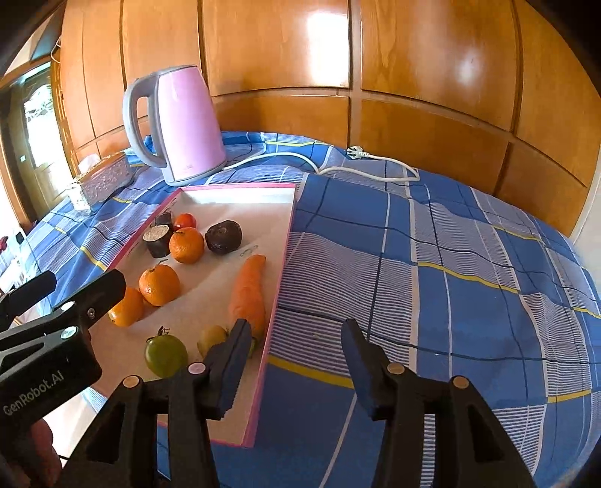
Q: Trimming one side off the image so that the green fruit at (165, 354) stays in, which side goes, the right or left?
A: right
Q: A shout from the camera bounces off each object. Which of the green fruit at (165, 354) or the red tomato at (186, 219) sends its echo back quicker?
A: the green fruit
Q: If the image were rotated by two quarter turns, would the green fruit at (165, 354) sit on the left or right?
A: right
